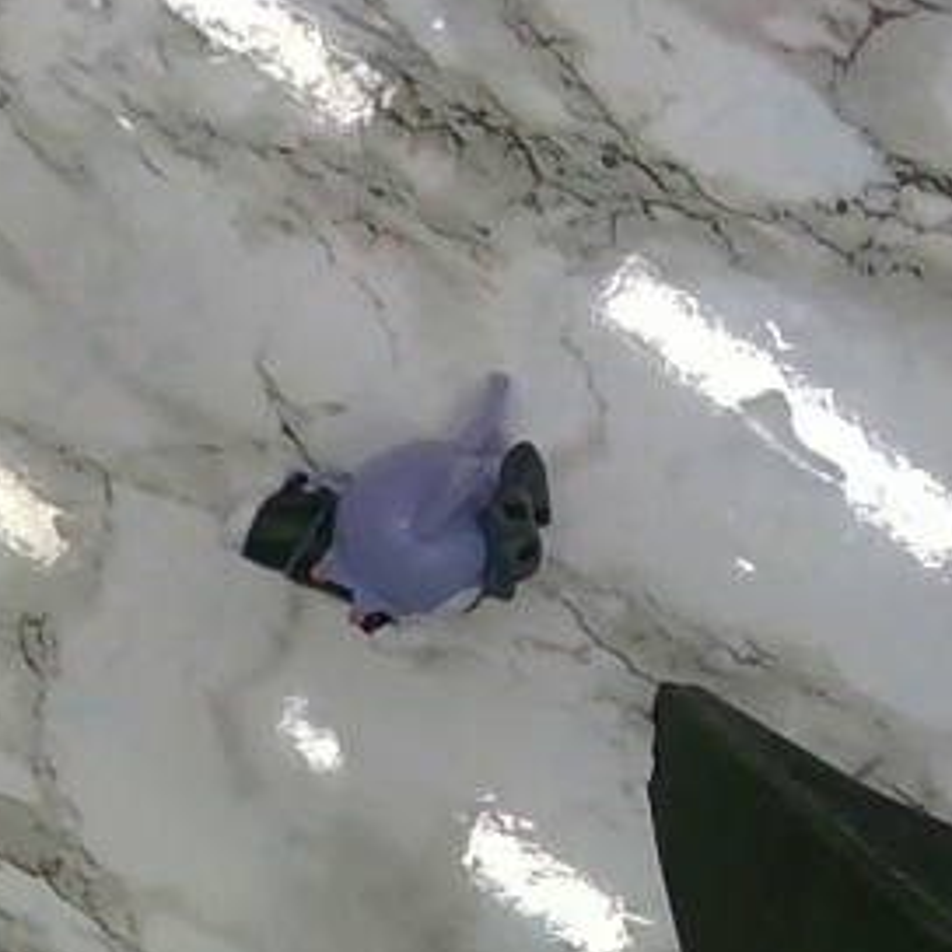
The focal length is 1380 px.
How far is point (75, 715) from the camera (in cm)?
28.8
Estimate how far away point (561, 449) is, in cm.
27.2
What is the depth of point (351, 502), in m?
0.249
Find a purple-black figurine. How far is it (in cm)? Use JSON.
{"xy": [414, 537], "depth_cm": 24.2}
